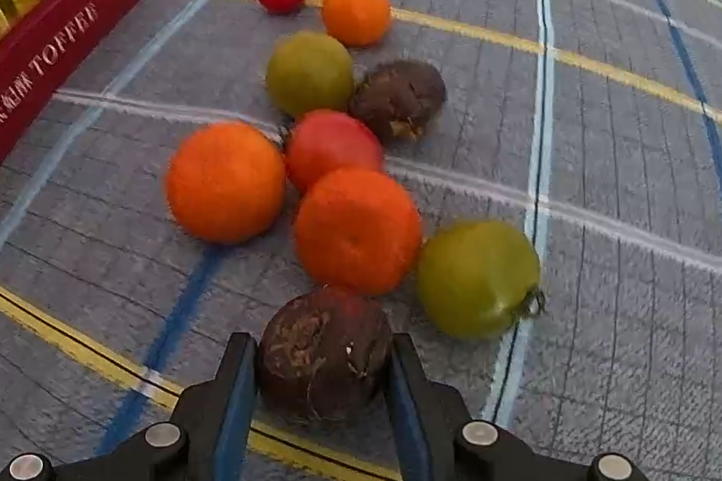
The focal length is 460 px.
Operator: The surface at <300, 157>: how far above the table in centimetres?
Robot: Its height is 2.2 centimeters.
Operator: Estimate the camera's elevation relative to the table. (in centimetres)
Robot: The camera is at 13.4 centimeters.
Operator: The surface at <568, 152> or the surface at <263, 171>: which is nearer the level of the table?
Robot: It's the surface at <568, 152>.
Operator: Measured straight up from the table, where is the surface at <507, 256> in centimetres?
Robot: Its height is 3.1 centimeters.
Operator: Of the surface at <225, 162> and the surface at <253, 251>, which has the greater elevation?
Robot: The surface at <225, 162> is higher.
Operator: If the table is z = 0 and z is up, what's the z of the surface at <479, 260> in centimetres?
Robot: It's 3.0 centimeters up.
